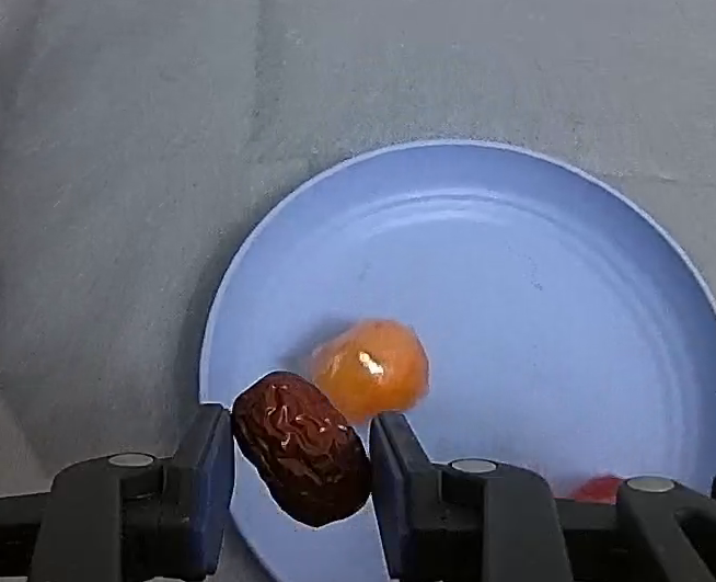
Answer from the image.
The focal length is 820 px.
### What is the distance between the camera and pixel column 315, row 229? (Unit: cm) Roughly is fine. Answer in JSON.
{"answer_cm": 30}

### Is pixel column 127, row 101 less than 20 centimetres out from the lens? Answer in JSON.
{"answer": false}

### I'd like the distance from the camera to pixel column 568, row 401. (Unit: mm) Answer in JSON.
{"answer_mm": 294}

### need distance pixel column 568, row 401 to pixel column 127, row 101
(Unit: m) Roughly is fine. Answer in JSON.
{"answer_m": 0.22}

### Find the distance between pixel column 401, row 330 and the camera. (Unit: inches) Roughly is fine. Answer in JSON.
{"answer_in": 11}

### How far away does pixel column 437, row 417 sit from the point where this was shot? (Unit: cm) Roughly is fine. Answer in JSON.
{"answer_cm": 29}

